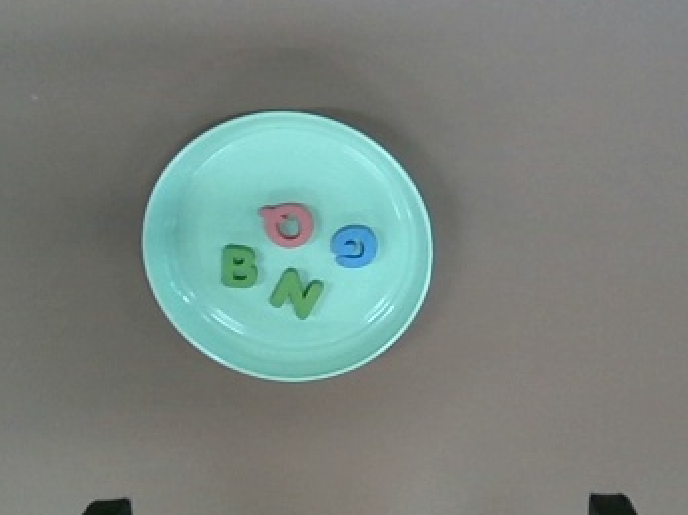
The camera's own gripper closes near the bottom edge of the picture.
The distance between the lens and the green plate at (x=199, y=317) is 0.555m.
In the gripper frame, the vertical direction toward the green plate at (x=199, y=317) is down.
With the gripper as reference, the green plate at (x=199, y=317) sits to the left.
